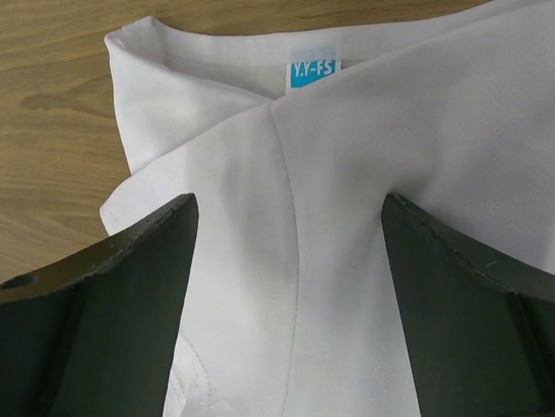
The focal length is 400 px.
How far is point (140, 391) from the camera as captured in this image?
102 mm

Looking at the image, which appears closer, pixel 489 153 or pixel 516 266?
pixel 516 266

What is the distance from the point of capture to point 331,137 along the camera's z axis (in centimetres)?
14.1

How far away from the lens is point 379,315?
164 mm

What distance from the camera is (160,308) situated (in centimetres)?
11.1

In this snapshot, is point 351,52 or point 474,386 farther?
point 351,52

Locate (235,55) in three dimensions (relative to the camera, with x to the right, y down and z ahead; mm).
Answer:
(-19, -69, 169)

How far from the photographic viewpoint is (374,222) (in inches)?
5.85

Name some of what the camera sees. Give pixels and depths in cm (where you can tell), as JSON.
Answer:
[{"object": "cloth", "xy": [435, 137], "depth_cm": 12.7}, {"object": "blue-white tag", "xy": [308, 71]}]

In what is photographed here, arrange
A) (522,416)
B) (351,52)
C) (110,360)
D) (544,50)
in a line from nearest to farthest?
(522,416)
(110,360)
(544,50)
(351,52)

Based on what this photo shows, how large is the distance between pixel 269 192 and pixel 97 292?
0.099 m

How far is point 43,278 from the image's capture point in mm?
75

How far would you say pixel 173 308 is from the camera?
0.402ft

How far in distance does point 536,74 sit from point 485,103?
0.016 metres

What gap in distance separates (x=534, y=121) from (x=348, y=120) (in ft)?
0.197

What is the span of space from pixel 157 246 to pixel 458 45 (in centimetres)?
11.4

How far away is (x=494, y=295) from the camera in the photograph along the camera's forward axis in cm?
6.9

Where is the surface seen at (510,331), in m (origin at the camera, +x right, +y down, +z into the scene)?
(0.040, 0.021, 0.064)
